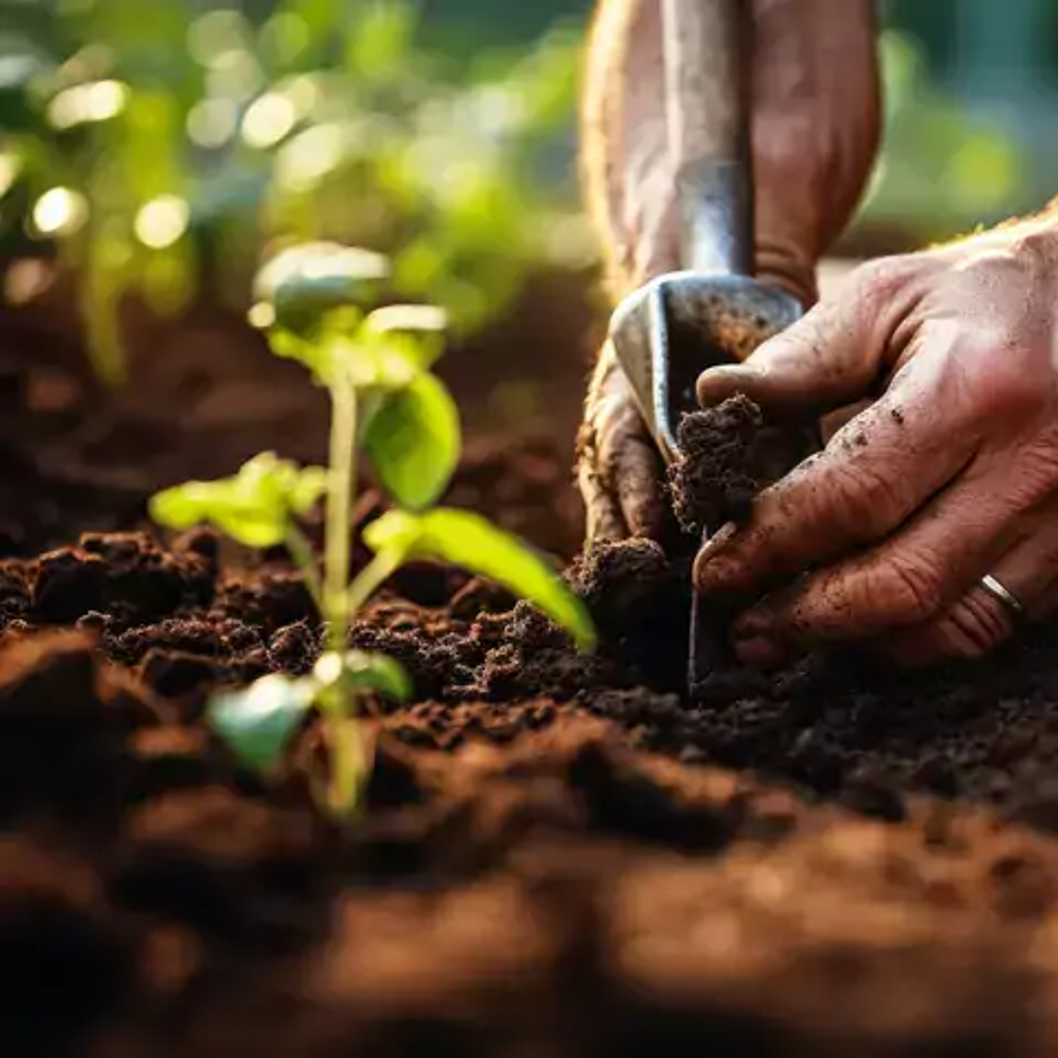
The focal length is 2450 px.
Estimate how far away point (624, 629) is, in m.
0.795
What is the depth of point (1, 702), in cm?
64.0
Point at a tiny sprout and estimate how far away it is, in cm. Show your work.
Pixel: (406, 470)
Edge pixels: (340, 814), (362, 254)
Size in pixels = √((362 - 340)² + (814 - 254)²) = 560 px
Physical size ≈ 16.0 cm
Depth = focal length × physical size / size in pixels = 2450 × 16.0 / 560 = 70.0 cm
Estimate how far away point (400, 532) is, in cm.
66.7
